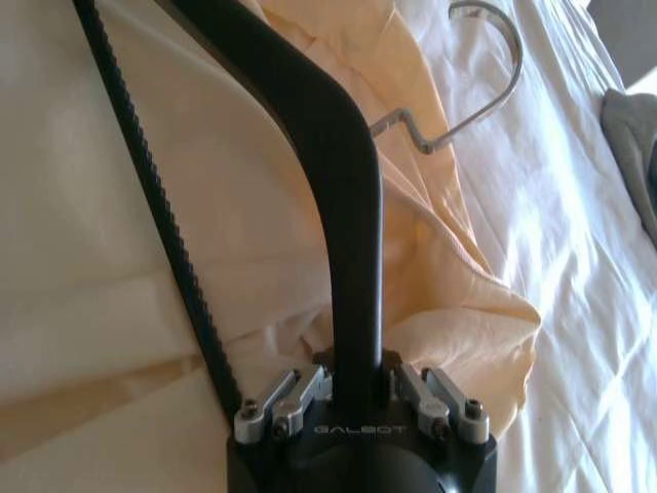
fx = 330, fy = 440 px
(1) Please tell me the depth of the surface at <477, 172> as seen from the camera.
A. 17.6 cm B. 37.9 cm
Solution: B
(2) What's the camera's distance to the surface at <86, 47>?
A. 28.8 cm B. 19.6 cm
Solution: B
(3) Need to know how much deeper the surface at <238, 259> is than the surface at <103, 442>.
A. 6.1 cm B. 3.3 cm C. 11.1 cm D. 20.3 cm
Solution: A
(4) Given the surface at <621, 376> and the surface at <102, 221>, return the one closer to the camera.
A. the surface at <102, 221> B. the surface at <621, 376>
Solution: A
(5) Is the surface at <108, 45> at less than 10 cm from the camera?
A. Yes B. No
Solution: B
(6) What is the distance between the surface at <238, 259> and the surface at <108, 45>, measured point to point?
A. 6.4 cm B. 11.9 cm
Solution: B
